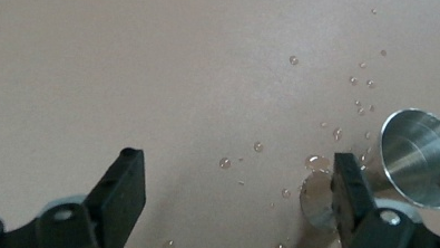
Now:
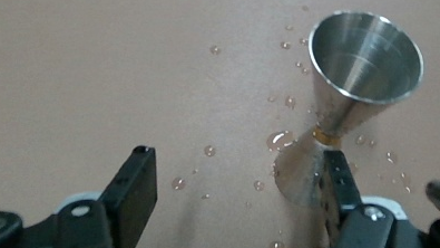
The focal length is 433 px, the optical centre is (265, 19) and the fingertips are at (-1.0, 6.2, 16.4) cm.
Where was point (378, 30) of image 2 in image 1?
out of view
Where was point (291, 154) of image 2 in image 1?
[323, 181]
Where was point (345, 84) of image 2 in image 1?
[393, 164]
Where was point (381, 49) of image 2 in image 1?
[439, 156]
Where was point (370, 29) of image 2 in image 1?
[437, 133]
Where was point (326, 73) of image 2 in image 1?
[384, 145]
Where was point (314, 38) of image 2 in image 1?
[389, 123]
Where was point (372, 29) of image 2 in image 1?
[439, 134]
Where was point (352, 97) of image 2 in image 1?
[390, 181]
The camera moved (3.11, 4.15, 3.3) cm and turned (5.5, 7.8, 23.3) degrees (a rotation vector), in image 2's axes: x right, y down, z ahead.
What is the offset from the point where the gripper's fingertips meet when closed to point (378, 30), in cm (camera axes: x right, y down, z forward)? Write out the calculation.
Match in image 1: out of view, so can't triangulate
Estimated depth ≈ 19.0 cm
Right of the camera = (x - centre x) * depth / focal length = (378 - 265) * 19.0 / 433 = 5.0 cm
Down from the camera = (y - centre y) * depth / focal length = (30 - 19) * 19.0 / 433 = 0.5 cm
Offset = (right, down, depth) - fingertips = (5.0, 0.5, 19.0) - (-1.0, 6.2, 16.4) = (6.0, -5.7, 2.6) cm
If I closed now, would that point be between the fingertips? no
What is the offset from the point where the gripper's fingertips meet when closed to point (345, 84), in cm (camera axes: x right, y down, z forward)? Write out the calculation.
Match in image 1: (393, 164)
Lens distortion: small
Without the rotation = (393, 164) rotated by (-5.5, -7.8, -23.3) degrees = (390, 153)
Shift in y = 153 - 84 = 69 px
Pixels from centre = 153 - 19 = 134 px
Depth = (focal length * move down - pixels from centre * move ahead) / shift = (433 * 4.15 - 134 * 3.3) / 69 = (1796.95 - 442.2) / 69 = 1354.75 / 69 = 19.6 cm
Right of the camera = (x - centre x) * depth / focal length = (345 - 265) * 19.6 / 433 = 3.6 cm
Down from the camera = (y - centre y) * depth / focal length = (84 - 19) * 19.6 / 433 = 2.9 cm
Offset = (right, down, depth) - fingertips = (3.6, 2.9, 19.6) - (-1.0, 6.2, 16.4) = (4.6, -3.3, 3.2) cm
If I closed now, would that point be between the fingertips? no
